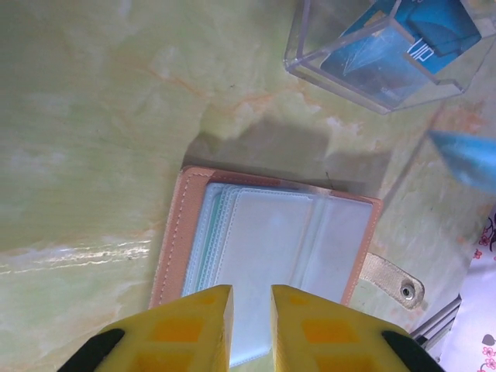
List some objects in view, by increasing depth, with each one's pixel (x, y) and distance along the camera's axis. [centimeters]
clear plastic box: [384, 56], 14.6 cm
blue card: [376, 65], 15.2 cm
white floral cloth: [470, 345], 63.2 cm

